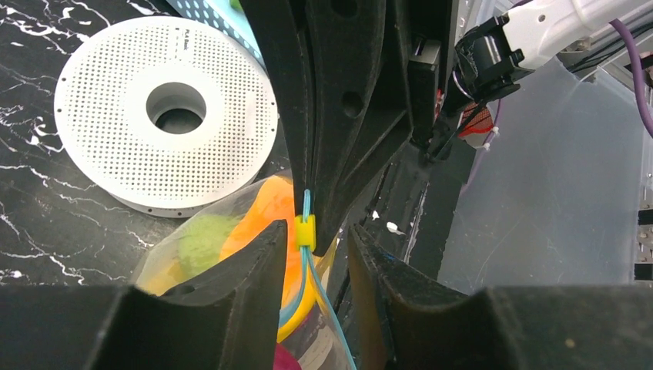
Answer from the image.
the white perforated spool at column 169, row 173 width ... 7.7 in
the white perforated spool at column 169, row 173 distance to camera ... 12.0 in
